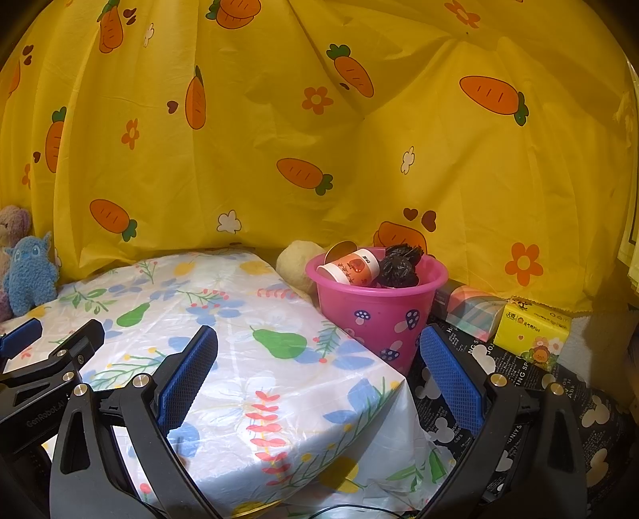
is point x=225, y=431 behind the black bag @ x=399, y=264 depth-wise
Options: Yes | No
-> No
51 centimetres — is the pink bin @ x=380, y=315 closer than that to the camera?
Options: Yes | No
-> Yes
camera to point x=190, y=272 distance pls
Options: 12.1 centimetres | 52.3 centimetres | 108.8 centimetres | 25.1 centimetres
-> 52.3 centimetres
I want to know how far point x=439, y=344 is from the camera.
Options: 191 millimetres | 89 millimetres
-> 89 millimetres
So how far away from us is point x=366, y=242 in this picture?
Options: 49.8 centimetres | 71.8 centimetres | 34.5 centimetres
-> 71.8 centimetres
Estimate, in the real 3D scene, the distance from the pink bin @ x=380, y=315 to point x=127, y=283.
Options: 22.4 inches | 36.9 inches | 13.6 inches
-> 22.4 inches
